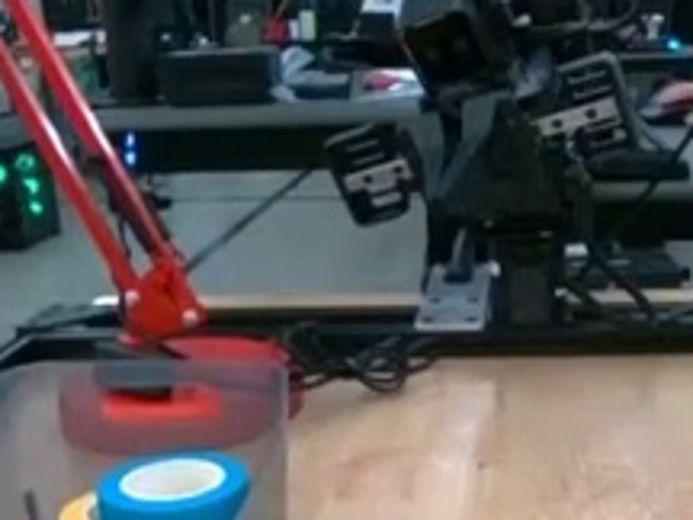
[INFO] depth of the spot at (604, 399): 0.646 metres
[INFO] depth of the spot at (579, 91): 0.580 metres
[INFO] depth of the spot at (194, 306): 0.678 metres
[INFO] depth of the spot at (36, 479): 0.531 metres
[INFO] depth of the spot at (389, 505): 0.528 metres
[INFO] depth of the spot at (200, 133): 1.117 metres
